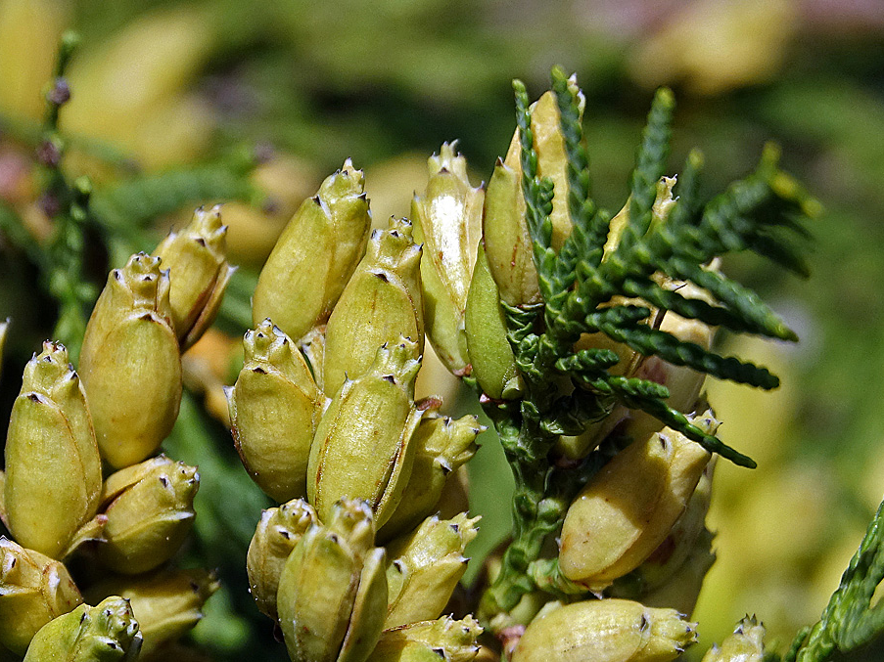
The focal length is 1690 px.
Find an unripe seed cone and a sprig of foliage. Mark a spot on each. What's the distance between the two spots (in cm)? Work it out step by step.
Unripe seed cone: pixel (448, 249), depth ≈ 9.3 cm
Sprig of foliage: pixel (619, 310), depth ≈ 8.3 cm
Gap in the image plane ≈ 0.8 cm
Depth gap = 9.3 − 8.3 = 1.0 cm
Distance = √(gap in the image plane² + depth gap²) = √(0.8² + 1.0²) = 1.3 cm
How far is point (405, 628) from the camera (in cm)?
8.7
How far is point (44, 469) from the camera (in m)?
0.089
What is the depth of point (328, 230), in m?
0.093
